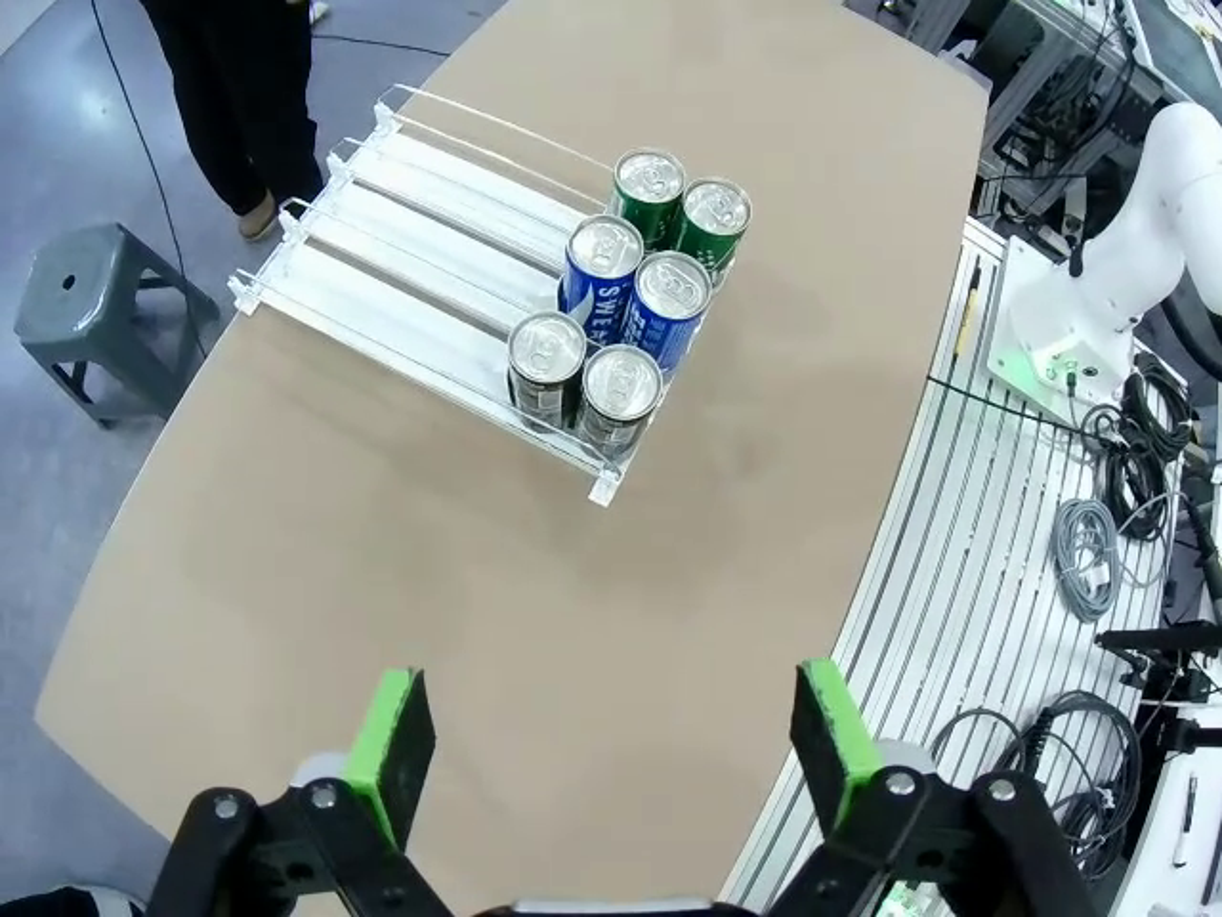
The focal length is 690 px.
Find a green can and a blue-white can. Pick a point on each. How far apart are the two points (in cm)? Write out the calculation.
Green can: pixel (652, 180), depth ≈ 46.5 cm
Blue-white can: pixel (604, 249), depth ≈ 44.6 cm
Offset in the image plane ≈ 6.8 cm
Depth offset = 46.5 - 44.6 = 1.9 cm
Total distance = sqrt(offset in the image plane^2 + depth offset^2) = sqrt(6.8^2 + 1.9^2) = 7.1 cm
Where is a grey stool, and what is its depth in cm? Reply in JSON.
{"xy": [86, 277], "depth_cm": 101.5}
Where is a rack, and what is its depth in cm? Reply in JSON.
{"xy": [422, 253], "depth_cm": 58.0}
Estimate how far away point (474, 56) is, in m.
0.65
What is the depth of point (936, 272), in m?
0.65
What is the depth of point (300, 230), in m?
0.57
